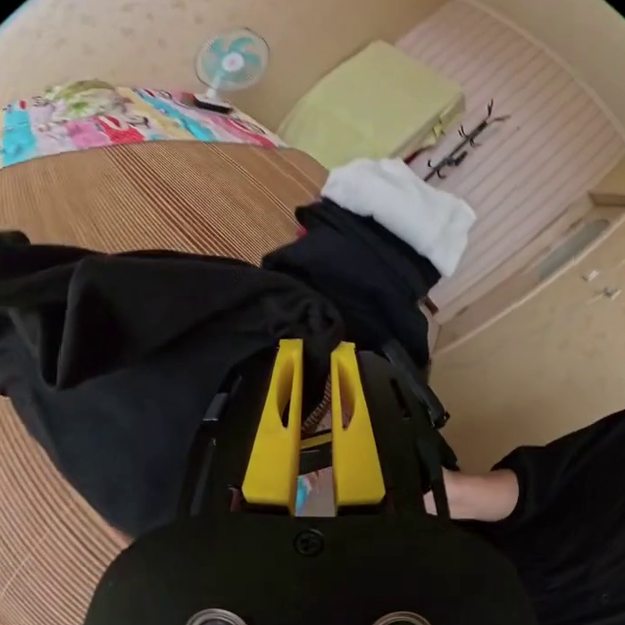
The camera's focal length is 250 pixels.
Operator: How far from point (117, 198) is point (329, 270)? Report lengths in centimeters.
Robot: 49.9 centimeters
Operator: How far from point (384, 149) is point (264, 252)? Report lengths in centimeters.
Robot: 188.6 centimeters
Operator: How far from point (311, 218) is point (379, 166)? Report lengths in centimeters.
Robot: 25.1 centimeters
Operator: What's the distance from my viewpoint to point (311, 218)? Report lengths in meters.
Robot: 0.631 meters
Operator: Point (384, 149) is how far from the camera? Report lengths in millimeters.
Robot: 1834 millimeters
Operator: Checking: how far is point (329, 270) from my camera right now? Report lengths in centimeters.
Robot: 47.2 centimeters
